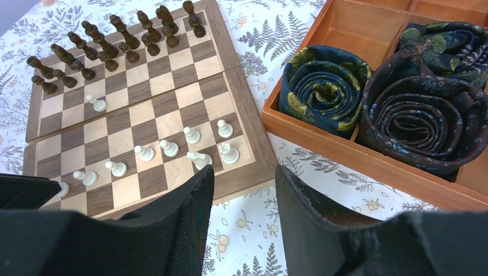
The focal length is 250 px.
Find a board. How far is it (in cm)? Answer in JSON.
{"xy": [210, 98], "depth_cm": 29.0}
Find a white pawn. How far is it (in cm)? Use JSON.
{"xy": [170, 146], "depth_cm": 26.5}
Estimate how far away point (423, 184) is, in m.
0.206
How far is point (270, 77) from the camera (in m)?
0.319
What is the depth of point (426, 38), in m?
0.221
